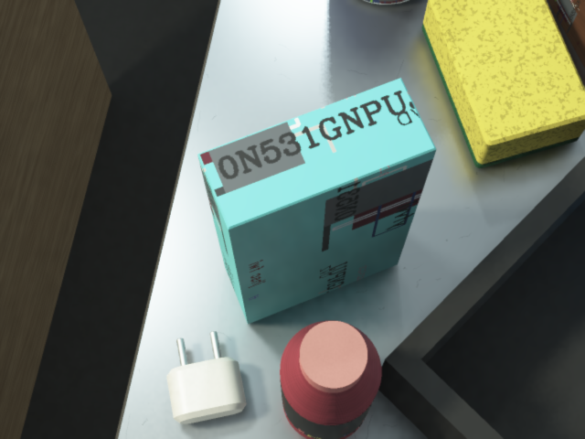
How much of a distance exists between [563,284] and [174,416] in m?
0.235

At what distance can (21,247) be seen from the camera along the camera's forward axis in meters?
1.248

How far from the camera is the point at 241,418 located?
1.801ft

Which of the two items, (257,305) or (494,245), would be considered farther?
(494,245)

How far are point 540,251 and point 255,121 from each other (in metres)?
0.189

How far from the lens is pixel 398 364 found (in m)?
0.483

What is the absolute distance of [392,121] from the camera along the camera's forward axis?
42.0 cm

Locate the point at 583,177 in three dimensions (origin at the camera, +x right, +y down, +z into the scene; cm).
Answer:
(15.3, -2.2, 51.5)

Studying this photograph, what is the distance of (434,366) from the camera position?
555 mm

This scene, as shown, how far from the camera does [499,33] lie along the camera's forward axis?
0.585 metres

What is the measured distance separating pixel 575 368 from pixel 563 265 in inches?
2.37

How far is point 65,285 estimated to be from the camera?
1451 mm

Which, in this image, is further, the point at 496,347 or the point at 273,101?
the point at 273,101

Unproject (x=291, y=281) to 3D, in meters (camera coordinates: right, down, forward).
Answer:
(-0.001, 0.032, 0.517)

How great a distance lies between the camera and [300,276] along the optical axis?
0.516 meters

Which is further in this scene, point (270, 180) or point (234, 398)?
point (234, 398)

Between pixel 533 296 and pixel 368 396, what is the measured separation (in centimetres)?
15.5
